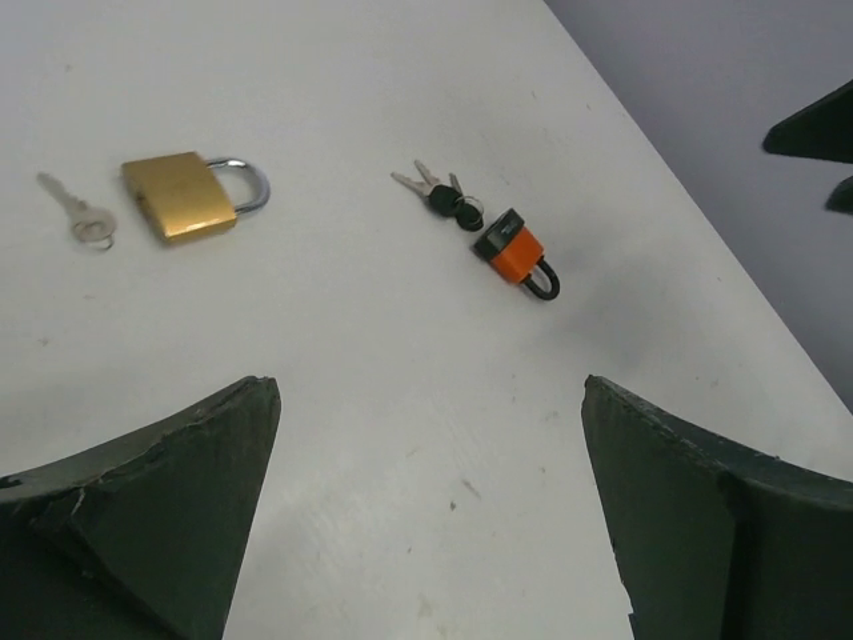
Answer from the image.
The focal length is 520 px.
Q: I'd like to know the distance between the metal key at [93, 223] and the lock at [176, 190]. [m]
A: 0.042 metres.
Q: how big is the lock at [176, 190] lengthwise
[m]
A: 0.074 metres.
